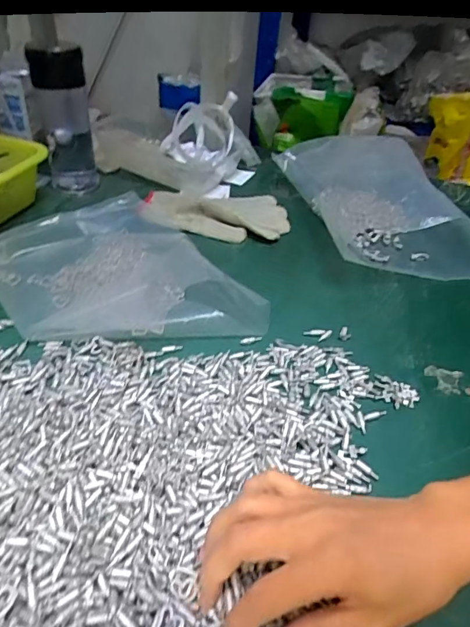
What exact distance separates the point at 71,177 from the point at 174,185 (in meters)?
0.155

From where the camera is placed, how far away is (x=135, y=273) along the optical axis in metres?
0.487

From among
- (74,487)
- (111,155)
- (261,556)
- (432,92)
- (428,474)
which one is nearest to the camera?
(261,556)

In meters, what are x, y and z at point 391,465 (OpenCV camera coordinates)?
(0.116, 0.112, 0.340)

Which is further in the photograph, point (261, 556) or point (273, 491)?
point (273, 491)

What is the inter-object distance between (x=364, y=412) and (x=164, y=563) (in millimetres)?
192

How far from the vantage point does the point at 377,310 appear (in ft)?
1.593

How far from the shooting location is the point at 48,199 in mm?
663

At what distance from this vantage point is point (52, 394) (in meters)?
0.358

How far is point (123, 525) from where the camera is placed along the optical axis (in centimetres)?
28.4

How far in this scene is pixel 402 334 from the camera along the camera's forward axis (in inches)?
17.86

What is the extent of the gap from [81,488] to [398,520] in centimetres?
19.4

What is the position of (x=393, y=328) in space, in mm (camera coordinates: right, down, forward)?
(160, 15, 465)

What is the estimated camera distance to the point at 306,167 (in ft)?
2.258

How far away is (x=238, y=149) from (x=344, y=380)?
526 mm

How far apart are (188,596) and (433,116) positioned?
5.977 feet

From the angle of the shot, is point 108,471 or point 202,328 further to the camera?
point 202,328

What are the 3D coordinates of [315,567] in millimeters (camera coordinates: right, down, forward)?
(38, 119, 215)

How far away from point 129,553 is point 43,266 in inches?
13.58

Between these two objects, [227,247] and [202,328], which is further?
[227,247]

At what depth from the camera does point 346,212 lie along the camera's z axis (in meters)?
0.628

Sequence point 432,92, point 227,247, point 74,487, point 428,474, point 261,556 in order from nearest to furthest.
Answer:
point 261,556, point 74,487, point 428,474, point 227,247, point 432,92

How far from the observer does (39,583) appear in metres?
0.258
